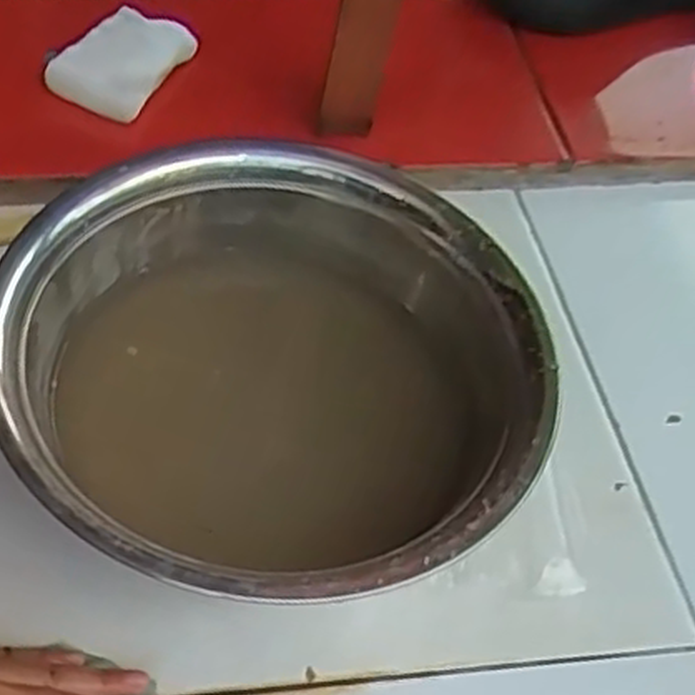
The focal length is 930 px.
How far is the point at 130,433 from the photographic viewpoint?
1.714ft

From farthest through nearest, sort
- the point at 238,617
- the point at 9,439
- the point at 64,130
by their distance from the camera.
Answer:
the point at 64,130 > the point at 238,617 > the point at 9,439

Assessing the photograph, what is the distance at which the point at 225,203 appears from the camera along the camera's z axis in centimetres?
53.8

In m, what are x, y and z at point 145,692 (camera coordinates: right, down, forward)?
(-0.093, 0.161, 0.411)

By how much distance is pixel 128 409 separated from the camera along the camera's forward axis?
0.514 meters

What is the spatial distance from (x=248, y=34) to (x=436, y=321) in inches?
12.68

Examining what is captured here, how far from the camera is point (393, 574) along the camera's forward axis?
1.229 feet

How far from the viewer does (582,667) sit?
1.545ft

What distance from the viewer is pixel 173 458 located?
529mm

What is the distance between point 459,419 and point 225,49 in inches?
14.68

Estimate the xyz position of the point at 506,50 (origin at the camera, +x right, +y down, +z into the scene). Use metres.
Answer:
(0.121, -0.232, 0.801)

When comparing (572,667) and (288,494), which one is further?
(288,494)

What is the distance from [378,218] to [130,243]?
13.7 cm

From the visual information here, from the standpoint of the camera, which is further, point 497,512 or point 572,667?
point 572,667

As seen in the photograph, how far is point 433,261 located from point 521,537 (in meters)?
0.153

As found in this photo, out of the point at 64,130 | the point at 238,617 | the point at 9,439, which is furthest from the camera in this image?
the point at 64,130

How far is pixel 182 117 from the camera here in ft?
2.443

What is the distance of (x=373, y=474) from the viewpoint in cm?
52.9

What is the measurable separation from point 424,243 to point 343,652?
22.3 centimetres

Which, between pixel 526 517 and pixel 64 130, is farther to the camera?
pixel 64 130

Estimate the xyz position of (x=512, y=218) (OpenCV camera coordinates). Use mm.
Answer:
(111, -86, 679)

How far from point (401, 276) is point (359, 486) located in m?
0.119

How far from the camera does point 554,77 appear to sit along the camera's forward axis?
830 millimetres
